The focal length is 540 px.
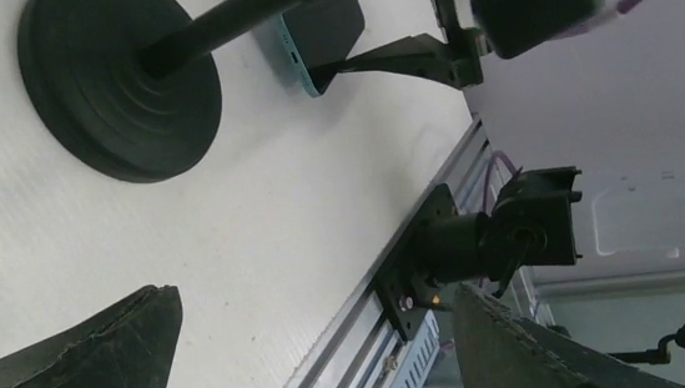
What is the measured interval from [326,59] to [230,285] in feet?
0.607

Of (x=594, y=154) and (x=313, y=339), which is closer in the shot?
(x=313, y=339)

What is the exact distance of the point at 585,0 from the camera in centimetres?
17.9

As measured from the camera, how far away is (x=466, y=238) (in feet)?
1.576

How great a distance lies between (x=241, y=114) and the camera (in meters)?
0.345

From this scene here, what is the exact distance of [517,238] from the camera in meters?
0.446

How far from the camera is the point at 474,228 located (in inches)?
18.93

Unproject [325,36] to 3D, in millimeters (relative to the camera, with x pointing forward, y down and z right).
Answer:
(406, -115, -13)

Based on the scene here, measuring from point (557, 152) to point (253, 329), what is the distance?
580 millimetres

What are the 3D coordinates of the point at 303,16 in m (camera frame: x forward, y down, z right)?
(0.387, -0.124, -0.028)

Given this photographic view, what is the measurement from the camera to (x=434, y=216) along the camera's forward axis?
0.540 m

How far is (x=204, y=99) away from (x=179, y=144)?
34 millimetres

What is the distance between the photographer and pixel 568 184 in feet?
1.479

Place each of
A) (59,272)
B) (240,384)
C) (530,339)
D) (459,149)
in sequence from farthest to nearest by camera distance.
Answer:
(459,149), (240,384), (59,272), (530,339)

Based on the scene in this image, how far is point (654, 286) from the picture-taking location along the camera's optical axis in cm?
80.3

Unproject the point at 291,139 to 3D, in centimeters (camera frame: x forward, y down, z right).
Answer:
(38.4, -3.8, -3.6)

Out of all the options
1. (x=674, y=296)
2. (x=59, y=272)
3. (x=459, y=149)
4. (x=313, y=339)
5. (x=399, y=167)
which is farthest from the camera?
(x=674, y=296)

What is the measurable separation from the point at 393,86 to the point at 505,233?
18.3 cm

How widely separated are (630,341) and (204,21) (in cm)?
86.3

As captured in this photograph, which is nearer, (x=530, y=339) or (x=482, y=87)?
(x=530, y=339)

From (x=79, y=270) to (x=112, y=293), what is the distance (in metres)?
0.019

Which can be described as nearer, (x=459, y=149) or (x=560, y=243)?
(x=560, y=243)

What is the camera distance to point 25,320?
209 mm
